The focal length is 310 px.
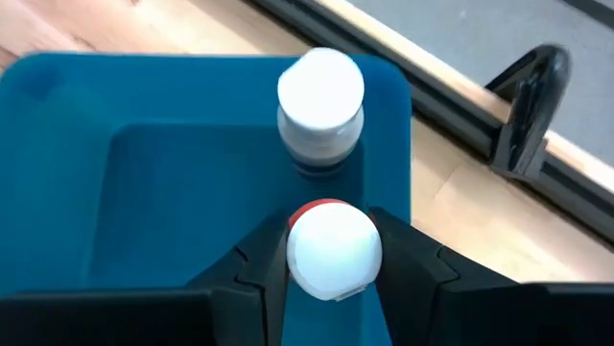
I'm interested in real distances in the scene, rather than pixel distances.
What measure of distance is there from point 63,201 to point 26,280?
0.137ft

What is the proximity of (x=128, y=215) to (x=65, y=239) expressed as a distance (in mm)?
33

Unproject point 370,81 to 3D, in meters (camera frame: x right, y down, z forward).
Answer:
(0.028, -0.038, 0.135)

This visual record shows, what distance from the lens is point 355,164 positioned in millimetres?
193

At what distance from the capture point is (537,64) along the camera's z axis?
0.17m

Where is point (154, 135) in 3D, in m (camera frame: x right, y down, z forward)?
(-0.098, -0.023, 0.203)

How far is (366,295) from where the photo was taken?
0.577 ft

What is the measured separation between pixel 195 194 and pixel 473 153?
17.4 centimetres

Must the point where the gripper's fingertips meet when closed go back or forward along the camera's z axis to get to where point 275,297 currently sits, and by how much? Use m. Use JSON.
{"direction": "back", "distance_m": 0.035}

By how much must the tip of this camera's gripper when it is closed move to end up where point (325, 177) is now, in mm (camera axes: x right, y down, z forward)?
(1, -14, 72)

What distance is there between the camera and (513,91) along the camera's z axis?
0.632 ft

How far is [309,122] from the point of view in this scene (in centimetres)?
9.5

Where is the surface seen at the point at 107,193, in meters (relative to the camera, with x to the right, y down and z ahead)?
(-0.126, 0.015, 0.198)

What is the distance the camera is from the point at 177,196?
19.6 centimetres

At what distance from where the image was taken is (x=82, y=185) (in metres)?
0.18

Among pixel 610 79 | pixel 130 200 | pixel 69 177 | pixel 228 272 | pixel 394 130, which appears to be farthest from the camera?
pixel 610 79

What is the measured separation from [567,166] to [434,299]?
16.1 centimetres

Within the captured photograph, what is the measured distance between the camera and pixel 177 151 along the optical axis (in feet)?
0.66

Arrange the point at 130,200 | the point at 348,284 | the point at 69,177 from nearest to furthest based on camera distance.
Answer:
the point at 348,284
the point at 69,177
the point at 130,200

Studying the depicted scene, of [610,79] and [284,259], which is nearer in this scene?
[284,259]

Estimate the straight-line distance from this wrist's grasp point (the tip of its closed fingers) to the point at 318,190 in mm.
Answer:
82

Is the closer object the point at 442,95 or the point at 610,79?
the point at 442,95

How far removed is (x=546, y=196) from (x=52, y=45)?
0.34 meters

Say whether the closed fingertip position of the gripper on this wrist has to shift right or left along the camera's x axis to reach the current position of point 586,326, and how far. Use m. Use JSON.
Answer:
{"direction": "right", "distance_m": 0.021}

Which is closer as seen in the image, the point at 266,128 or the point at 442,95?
the point at 442,95

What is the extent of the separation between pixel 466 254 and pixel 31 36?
0.33 meters

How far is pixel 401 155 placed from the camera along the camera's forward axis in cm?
12.8
